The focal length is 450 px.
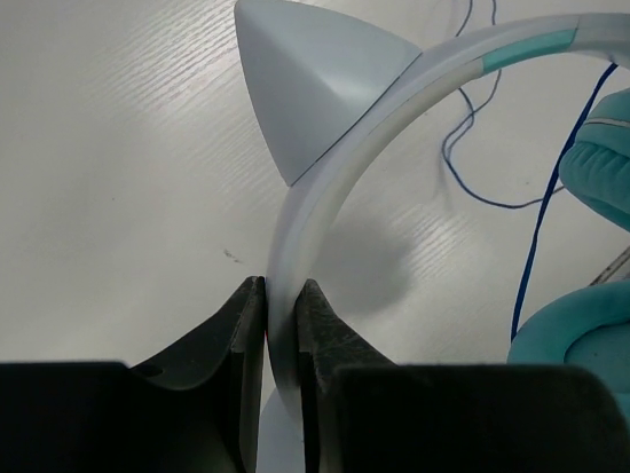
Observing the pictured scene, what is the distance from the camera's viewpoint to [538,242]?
0.326 metres

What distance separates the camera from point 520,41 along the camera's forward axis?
10.4cm

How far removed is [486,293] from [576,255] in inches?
3.10

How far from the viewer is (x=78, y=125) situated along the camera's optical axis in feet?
0.808

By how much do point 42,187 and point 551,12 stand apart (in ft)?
1.147

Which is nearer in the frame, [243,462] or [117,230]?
[243,462]

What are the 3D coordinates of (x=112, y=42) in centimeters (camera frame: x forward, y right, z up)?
(24.8, -11.4, 10.9)

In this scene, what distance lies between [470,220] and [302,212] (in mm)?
227

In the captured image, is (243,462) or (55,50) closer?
(243,462)

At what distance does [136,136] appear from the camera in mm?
255

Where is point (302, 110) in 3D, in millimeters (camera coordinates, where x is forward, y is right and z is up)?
(111, -3, 31)

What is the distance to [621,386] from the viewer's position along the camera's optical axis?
160mm

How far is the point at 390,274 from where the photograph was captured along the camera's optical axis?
29.9 centimetres

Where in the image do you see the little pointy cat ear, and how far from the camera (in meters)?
(319, 71), 0.107 meters

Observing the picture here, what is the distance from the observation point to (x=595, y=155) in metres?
0.132

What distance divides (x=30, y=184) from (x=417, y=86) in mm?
229

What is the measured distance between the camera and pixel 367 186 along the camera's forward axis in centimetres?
29.1

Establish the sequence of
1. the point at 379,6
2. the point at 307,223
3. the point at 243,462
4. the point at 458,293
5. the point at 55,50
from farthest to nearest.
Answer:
the point at 458,293 > the point at 379,6 > the point at 55,50 > the point at 307,223 > the point at 243,462
